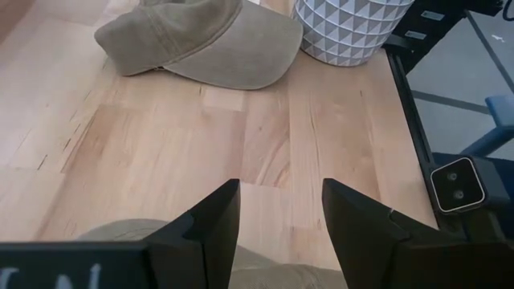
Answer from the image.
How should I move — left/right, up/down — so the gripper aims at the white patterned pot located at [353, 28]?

Right 0.096 m, then up 0.082 m

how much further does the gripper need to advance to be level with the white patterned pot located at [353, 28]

0.225 m

